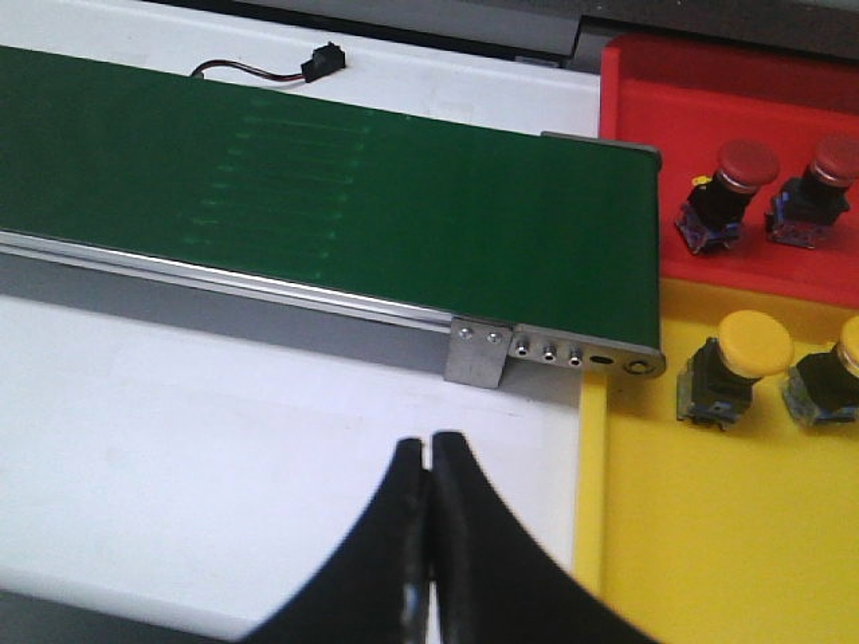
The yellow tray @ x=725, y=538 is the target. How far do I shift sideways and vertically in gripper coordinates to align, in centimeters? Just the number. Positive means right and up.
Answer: 15.5, -17.0
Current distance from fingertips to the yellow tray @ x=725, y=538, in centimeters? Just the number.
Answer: 30.0
